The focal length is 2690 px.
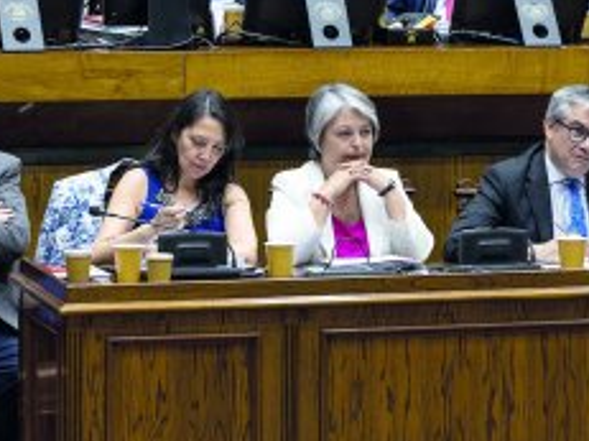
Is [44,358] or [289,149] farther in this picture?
[289,149]

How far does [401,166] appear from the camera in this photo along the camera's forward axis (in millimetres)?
8167

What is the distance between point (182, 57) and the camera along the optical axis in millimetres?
7727

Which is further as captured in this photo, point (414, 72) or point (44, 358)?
point (414, 72)

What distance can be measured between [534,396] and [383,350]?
0.41 metres

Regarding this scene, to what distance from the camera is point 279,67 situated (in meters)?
7.79

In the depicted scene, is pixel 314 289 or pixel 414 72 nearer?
pixel 314 289

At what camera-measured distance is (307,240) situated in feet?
22.3

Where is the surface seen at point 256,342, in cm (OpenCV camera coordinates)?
(-9, 29, 648)

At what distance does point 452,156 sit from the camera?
8222 mm

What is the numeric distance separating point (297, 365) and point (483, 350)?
1.56ft

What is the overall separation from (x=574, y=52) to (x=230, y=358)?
2040mm

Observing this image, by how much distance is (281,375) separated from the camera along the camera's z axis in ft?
21.4

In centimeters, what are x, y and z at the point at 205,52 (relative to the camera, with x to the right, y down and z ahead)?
(-26, -48, 778)

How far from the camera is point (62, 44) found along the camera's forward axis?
782cm

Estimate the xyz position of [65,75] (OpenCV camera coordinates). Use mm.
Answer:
(-646, -410, 7643)

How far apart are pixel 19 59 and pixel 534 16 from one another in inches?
62.8

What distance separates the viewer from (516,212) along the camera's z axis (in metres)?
7.17

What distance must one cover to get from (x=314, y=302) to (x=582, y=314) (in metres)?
0.69

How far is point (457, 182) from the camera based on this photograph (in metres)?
8.20

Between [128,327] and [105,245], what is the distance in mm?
458
